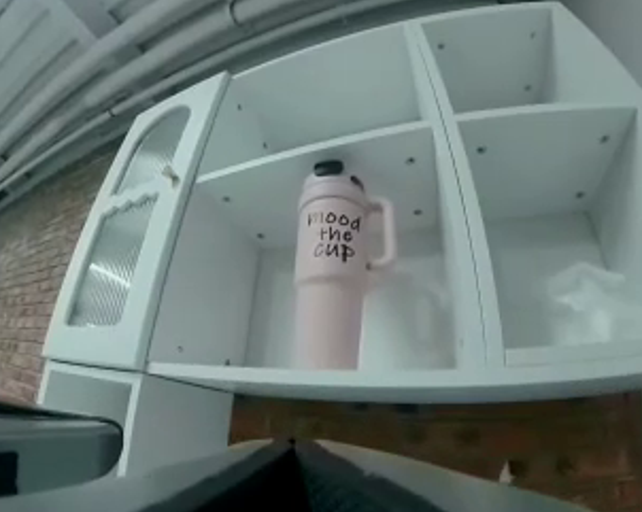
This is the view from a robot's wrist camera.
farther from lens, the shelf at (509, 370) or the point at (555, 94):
The point at (555, 94).
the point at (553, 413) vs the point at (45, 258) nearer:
The point at (553, 413).
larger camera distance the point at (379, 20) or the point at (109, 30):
The point at (109, 30).
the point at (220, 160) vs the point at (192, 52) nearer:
The point at (220, 160).
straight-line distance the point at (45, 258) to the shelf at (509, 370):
185 cm.
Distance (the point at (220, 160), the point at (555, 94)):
67 cm.
